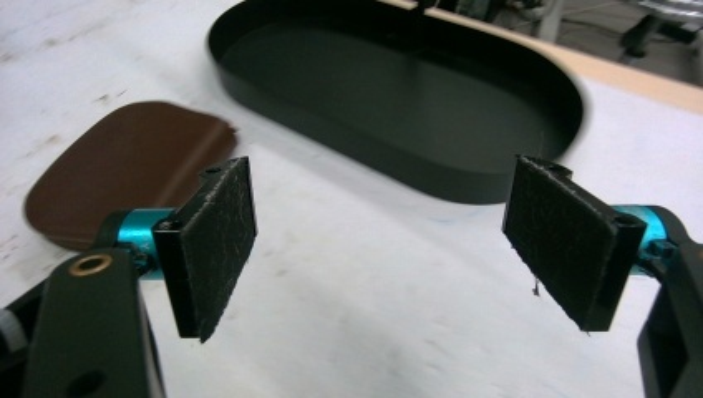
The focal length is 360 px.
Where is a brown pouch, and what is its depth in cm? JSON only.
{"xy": [130, 166], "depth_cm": 20.1}
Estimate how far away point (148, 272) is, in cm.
7.5
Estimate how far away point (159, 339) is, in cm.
17.2
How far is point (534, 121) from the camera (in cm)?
26.3
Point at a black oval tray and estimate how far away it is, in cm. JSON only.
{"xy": [430, 98], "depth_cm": 28.1}
